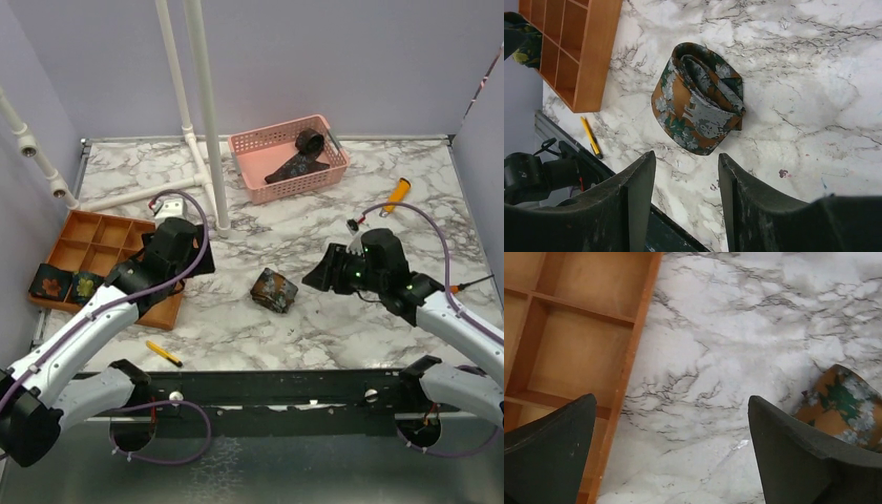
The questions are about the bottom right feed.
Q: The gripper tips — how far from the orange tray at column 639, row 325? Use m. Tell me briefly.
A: Around 0.104 m, I'd say.
